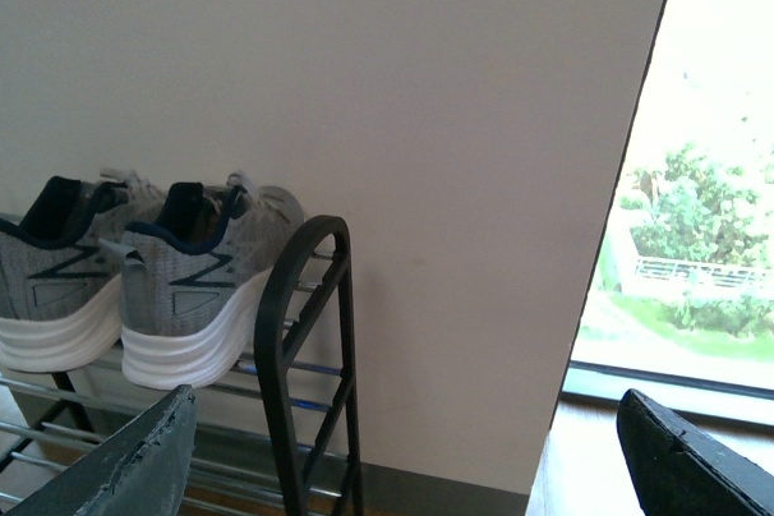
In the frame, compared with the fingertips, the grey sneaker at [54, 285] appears higher.
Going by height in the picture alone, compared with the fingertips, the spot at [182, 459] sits lower.
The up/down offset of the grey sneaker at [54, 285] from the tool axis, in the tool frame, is 11.9 centimeters down.
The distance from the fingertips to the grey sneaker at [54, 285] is 37.1 centimeters.
